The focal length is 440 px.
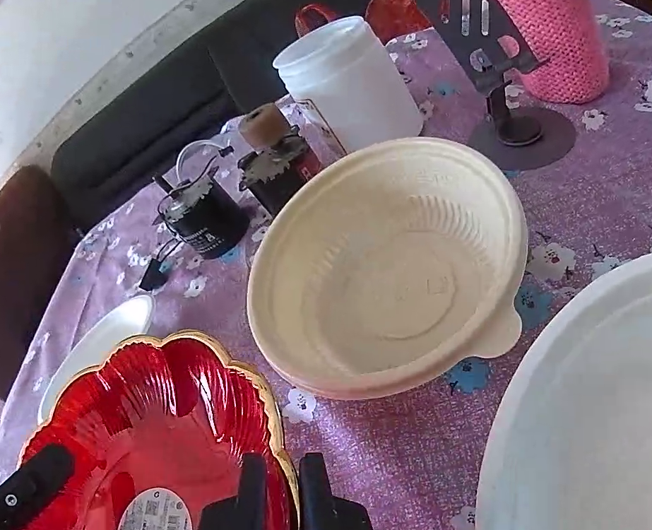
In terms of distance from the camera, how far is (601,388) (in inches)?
5.38

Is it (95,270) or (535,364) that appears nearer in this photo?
(535,364)

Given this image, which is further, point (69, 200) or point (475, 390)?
point (69, 200)

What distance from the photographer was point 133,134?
1.377 metres

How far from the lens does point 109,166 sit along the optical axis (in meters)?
1.427

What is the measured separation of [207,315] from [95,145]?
1.406 metres

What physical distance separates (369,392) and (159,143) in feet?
4.704

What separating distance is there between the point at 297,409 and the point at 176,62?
4.651 ft

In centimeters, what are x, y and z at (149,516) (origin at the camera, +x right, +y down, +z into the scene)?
(-7.1, 10.1, 14.4)

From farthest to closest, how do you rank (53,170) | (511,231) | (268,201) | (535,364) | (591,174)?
1. (53,170)
2. (268,201)
3. (591,174)
4. (511,231)
5. (535,364)

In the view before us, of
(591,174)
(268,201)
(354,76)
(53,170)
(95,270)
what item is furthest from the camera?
(53,170)

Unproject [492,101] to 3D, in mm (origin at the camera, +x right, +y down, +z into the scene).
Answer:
(122, -123, 287)

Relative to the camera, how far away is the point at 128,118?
53.81 inches

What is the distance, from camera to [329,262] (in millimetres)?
260

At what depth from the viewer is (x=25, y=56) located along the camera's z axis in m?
1.303

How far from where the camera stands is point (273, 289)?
239 millimetres

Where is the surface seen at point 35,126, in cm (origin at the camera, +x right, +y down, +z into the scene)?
(-120.8, -67.0, 151.4)

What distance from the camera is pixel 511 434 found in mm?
130

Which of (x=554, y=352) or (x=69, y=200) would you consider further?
(x=69, y=200)

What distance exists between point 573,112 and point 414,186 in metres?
0.157

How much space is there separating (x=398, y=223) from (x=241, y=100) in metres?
1.172

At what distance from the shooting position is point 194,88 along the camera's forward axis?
4.290ft

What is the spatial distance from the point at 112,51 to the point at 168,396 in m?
1.683
